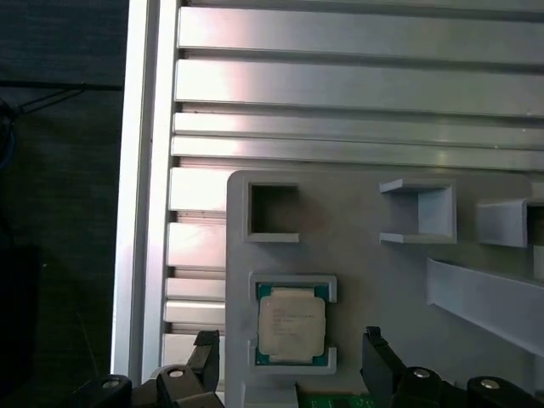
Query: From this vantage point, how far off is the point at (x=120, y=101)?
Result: 1110mm
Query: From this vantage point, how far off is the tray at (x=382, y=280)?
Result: 235mm
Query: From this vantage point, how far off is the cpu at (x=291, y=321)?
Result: 219mm
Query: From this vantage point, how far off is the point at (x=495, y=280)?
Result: 169mm
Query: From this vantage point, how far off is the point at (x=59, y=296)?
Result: 1080mm
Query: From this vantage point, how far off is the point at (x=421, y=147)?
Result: 245mm
